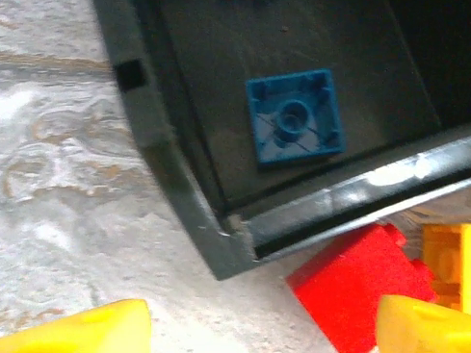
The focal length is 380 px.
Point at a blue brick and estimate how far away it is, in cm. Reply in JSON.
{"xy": [293, 108], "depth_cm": 14.4}
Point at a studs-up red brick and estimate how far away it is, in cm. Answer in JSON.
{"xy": [340, 286], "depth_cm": 12.7}
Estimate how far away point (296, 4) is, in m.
0.169
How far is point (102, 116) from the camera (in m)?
0.165
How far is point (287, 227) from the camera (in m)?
0.124
